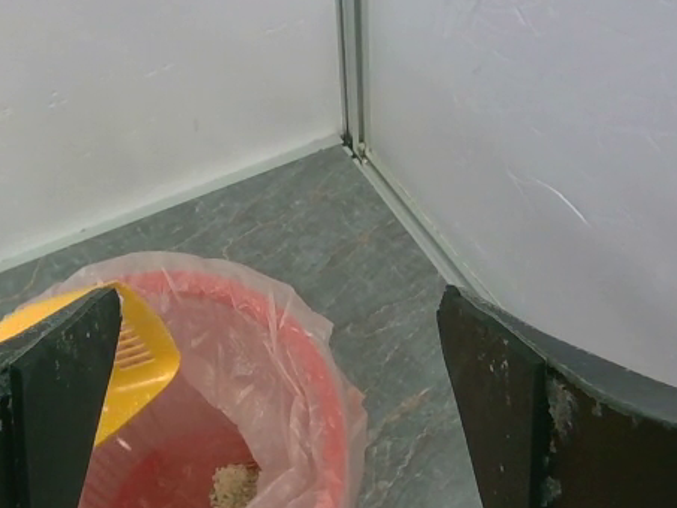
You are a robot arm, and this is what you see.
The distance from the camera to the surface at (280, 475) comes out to 33.1 cm.
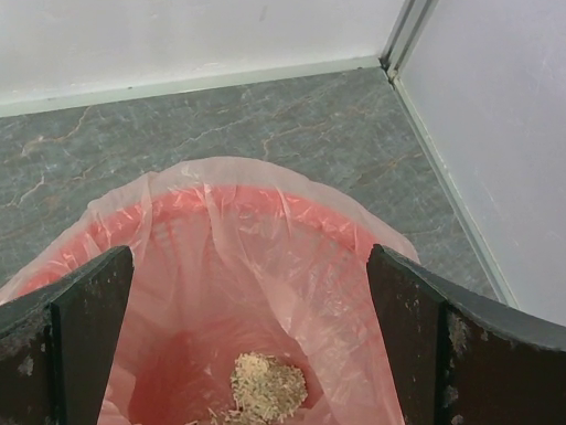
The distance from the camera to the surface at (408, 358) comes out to 11.7 cm.
